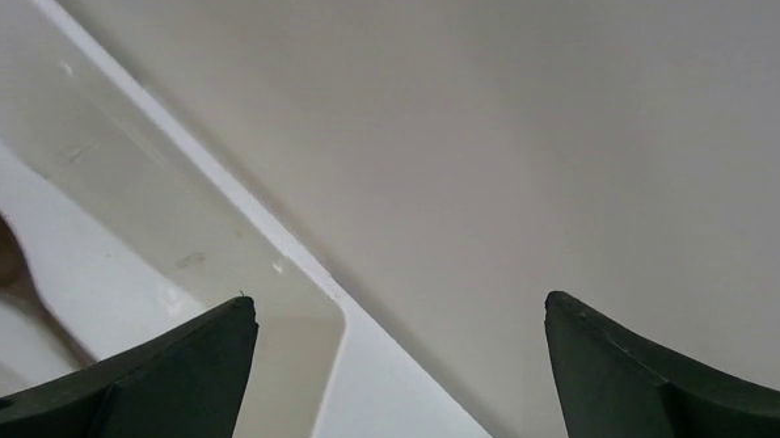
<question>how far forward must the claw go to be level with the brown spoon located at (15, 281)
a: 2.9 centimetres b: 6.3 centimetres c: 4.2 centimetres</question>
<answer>b: 6.3 centimetres</answer>
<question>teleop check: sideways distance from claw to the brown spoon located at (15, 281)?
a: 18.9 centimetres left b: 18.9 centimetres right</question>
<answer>a: 18.9 centimetres left</answer>
